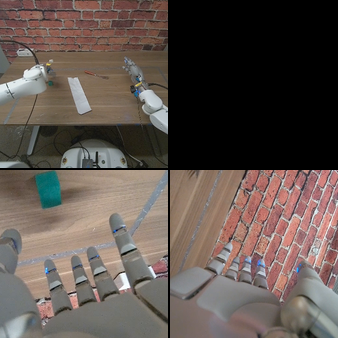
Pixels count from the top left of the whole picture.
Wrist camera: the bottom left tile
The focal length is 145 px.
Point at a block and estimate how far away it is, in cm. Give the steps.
Position in the image: (48, 189)
Edge pixels: (38, 192), (60, 186)
Span in pixels = sqrt((60 - 38)^2 + (192 - 186)^2) = 23 px
Physical span: about 2.6 cm
Depth = focal length * physical span / span in pixels = 145 * 2.6 / 23 = 16.4 cm
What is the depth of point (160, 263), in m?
0.653
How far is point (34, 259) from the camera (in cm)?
31.9
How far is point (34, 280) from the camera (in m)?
0.411
